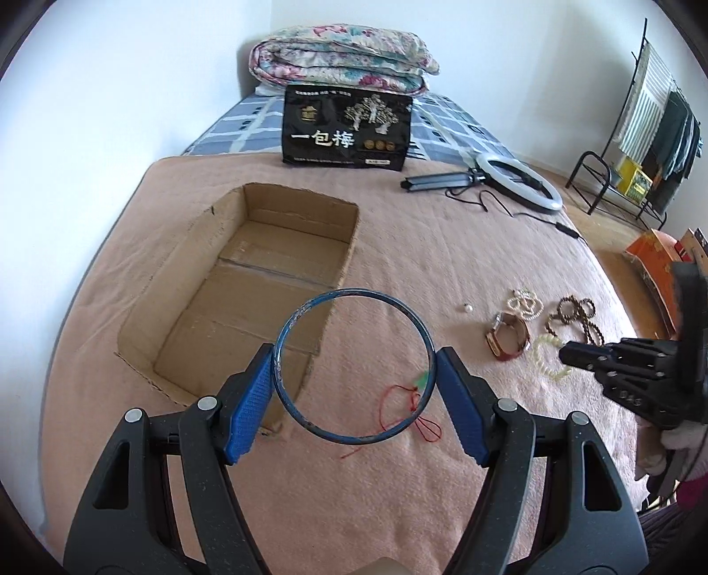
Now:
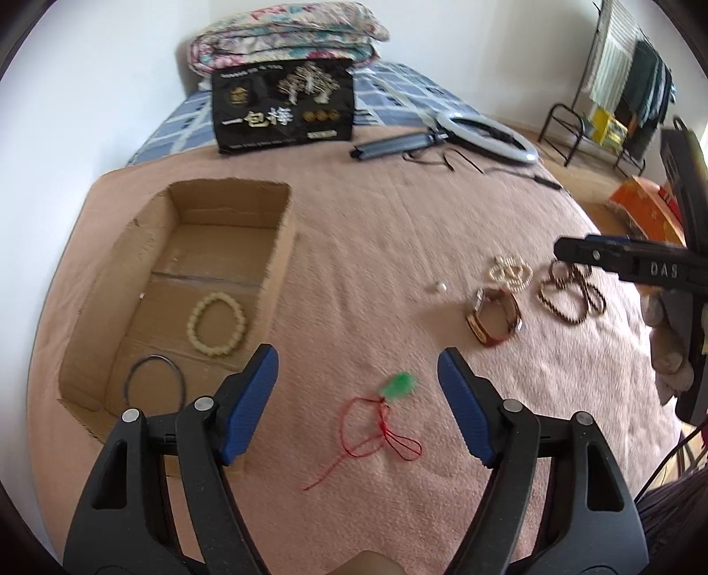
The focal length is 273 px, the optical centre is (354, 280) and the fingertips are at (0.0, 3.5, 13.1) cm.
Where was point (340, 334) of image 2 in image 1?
[385, 333]
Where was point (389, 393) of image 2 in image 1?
[420, 384]
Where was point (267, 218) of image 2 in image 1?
[332, 230]
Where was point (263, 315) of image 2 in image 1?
[323, 309]
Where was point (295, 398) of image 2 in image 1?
[344, 380]
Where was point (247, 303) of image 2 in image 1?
[311, 298]
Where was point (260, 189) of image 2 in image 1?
[332, 204]
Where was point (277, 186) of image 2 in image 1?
[347, 205]
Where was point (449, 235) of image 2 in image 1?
[478, 267]
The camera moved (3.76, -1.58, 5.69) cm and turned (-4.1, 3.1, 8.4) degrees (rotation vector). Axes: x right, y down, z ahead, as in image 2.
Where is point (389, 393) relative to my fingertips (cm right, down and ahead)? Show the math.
Match in image 1: (420, 384)
Lens distortion: small
Without the rotation = (420, 384) rotated by (4.1, -3.1, -8.4) degrees = (416, 352)
Shift in y = 352 - 393 = -41 px
Pixels from centre = 352 - 280 = 72 px
Depth = (focal length * move down - pixels from centre * move ahead) / shift = (273 * (-1.58) - 72 * 5.69) / (-41) = (-431.34 - 409.68) / (-41) = -841.02 / (-41) = 20.5 cm
Right of the camera: about 2.8 cm
Down from the camera: about 9.1 cm
Offset = (right, down, depth) - fingertips = (2.8, 9.1, 20.5) - (0.0, 3.5, 13.1) = (2.8, 5.6, 7.4) cm
Between the fingers? no
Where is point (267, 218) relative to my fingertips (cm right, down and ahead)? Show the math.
Match in image 1: (332, 230)
Lens distortion: too large to triangulate
Depth by eye: about 29.4 cm
Right of the camera: about -9.8 cm
Down from the camera: about -7.0 cm
Offset = (right, down, depth) - fingertips = (-9.8, -7.0, 29.4) - (0.0, 3.5, 13.1) = (-9.8, -10.5, 16.3) cm
Between the fingers? no
